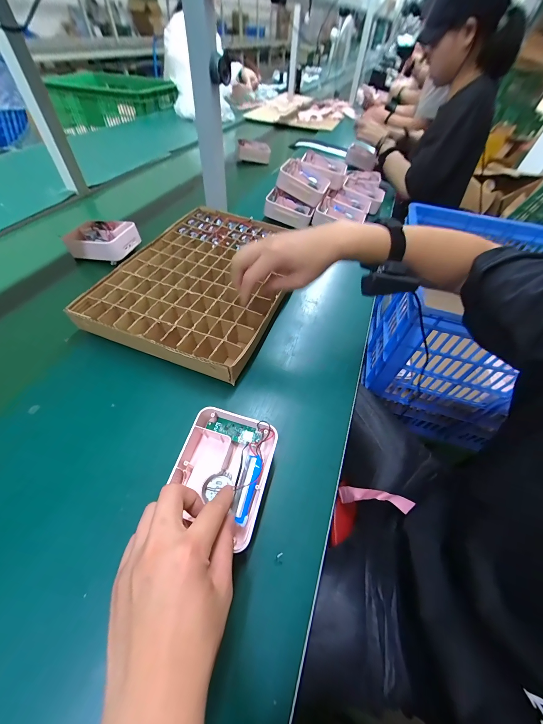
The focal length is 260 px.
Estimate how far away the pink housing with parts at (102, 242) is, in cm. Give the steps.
Edge pixels: (62, 240), (141, 241)
Physical size ≈ 17.0 cm
Size in pixels = √((141 − 62)² + (241 − 240)²) = 79 px
Distance = focal length × physical size / size in pixels = 260 × 17.0 / 79 = 55.9 cm
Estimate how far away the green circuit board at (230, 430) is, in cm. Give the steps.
Edge pixels: (206, 424), (260, 438)
Physical size ≈ 6.9 cm
Size in pixels = √((260 − 206)² + (438 − 424)²) = 56 px
Distance = focal length × physical size / size in pixels = 260 × 6.9 / 56 = 32.0 cm
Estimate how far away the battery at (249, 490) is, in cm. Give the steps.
Edge pixels: (258, 454), (237, 524)
Physical size ≈ 8.0 cm
Size in pixels = √((258 − 237)² + (524 − 454)²) = 73 px
Distance = focal length × physical size / size in pixels = 260 × 8.0 / 73 = 28.5 cm
